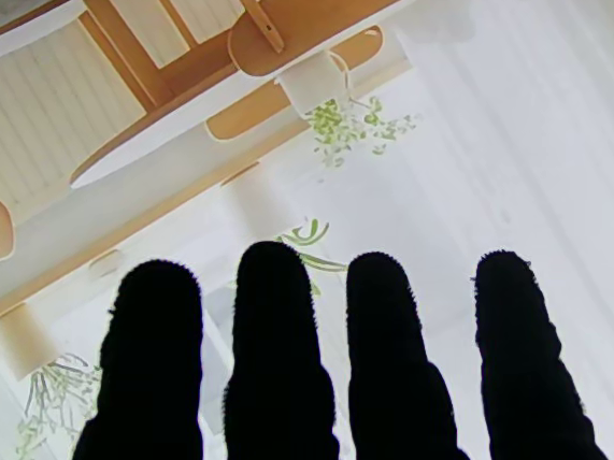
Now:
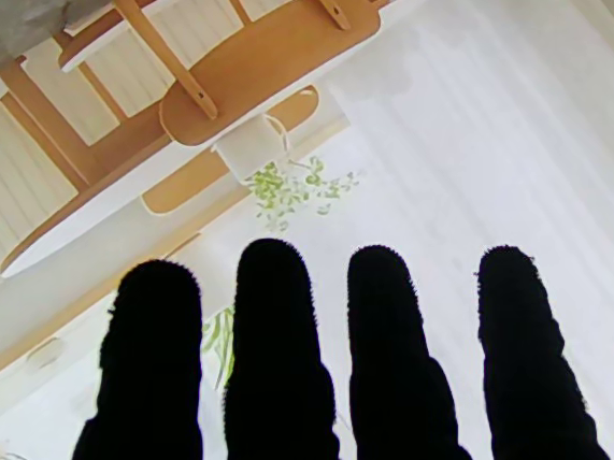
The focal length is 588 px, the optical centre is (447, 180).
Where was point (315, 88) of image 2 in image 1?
[380, 29]
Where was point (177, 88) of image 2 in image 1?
[246, 19]
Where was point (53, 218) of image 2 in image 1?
[121, 136]
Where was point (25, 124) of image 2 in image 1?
[100, 42]
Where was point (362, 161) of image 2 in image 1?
[421, 106]
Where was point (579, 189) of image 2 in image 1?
out of view
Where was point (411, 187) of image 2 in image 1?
[466, 135]
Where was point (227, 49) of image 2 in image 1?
out of view
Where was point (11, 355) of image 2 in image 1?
[75, 262]
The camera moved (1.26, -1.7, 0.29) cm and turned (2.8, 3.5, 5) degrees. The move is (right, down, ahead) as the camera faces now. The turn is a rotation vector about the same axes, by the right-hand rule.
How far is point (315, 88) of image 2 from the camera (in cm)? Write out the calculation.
In image 1: (380, 29)
Lens distortion: small
Corrected for the turn = (380, 29) rotated by (-2.8, -3.5, -5) degrees = (333, 66)
Disparity in y = 66 − 88 = -22 px
Pixels from centre = 66 − 180 = -114 px
Depth = (focal length × move down − pixels from centre × move ahead) / disparity = (588 × (-1.7) − (-114) × 0.29) / (-22) = (-999.6 − (-33.06)) / (-22) = -966.54 / (-22) = 43.9 cm
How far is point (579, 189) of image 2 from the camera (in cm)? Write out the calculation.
In image 1: out of view, so can't triangulate
Depth ≈ 45.5 cm
